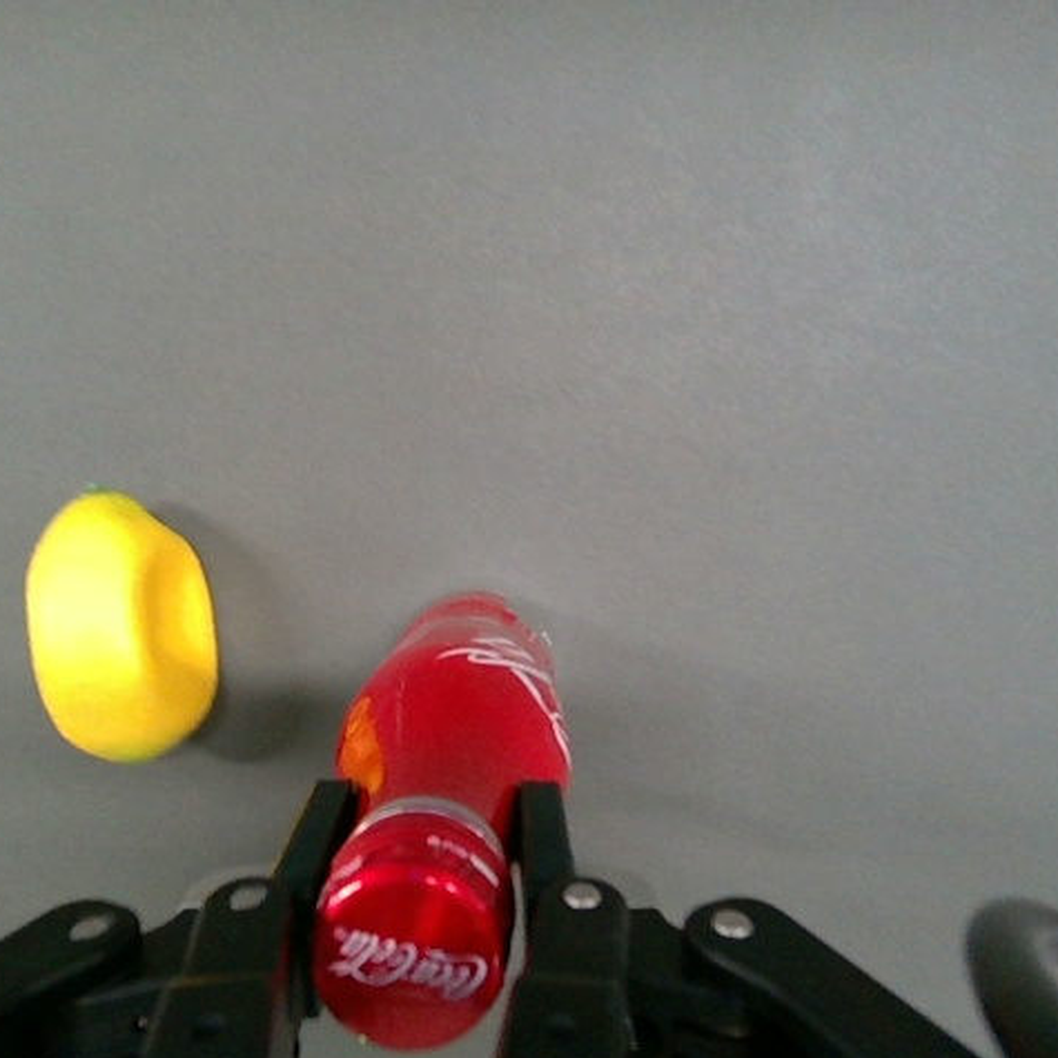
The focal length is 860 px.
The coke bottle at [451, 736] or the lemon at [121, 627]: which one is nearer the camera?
coke bottle

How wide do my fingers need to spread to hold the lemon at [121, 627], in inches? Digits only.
2.1

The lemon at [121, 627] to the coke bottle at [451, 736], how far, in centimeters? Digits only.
13.3

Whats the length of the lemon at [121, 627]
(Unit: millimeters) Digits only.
82

